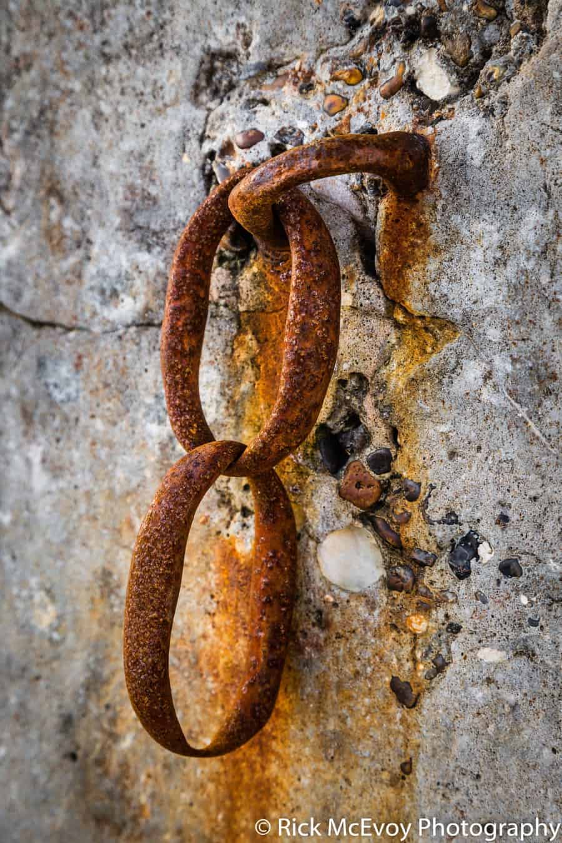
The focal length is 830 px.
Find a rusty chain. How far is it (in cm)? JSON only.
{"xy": [271, 443], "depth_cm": 38.1}
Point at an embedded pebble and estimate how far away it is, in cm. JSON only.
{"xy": [350, 558], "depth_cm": 42.7}
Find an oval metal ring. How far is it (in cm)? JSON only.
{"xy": [164, 596], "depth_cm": 37.2}
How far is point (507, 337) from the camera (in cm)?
37.7
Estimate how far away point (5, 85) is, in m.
0.557
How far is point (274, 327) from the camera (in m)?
0.452
